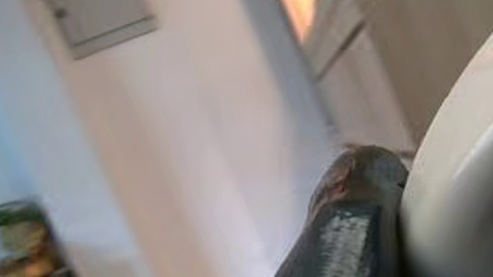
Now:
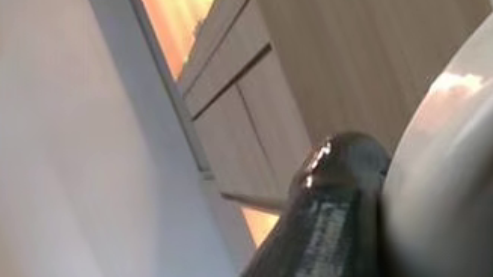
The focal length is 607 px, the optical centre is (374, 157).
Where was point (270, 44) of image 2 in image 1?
[364, 20]
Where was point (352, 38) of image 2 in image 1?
[427, 9]
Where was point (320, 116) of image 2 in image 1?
[401, 76]
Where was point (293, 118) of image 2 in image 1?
[381, 78]
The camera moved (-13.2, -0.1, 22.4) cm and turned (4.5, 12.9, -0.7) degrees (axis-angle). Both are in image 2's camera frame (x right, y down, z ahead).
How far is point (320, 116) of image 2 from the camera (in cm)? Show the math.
In image 1: (401, 76)
Lens distortion: small
Corrected for the turn = (401, 76) rotated by (-4.5, -12.9, 0.7) degrees = (264, 123)
Parallax in x = 264 − 320 = -56 px
Pixels from centre = 264 − 374 = -110 px
Depth = (focal length × move right − pixels from centre × move ahead) ÷ parallax = (607 × (-13.2) − (-110) × 22.4) ÷ (-56) = (-8012.4 − (-2464)) ÷ (-56) = -5548.4 ÷ (-56) = 99.1 cm
